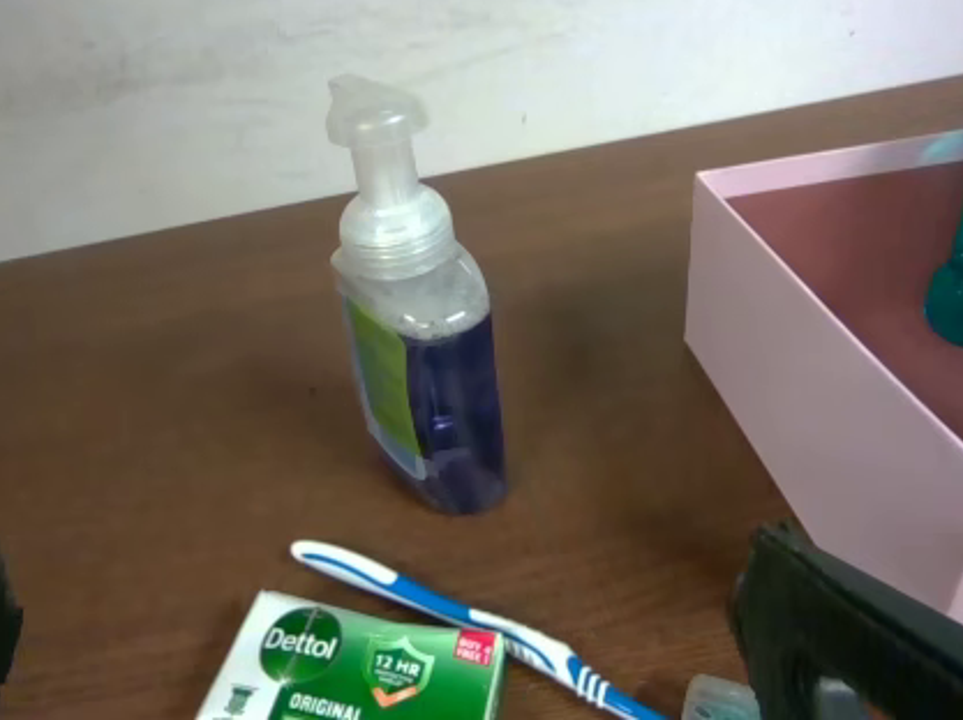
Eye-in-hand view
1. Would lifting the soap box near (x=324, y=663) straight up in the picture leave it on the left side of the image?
Yes.
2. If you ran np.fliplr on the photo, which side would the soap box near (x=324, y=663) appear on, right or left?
Right.
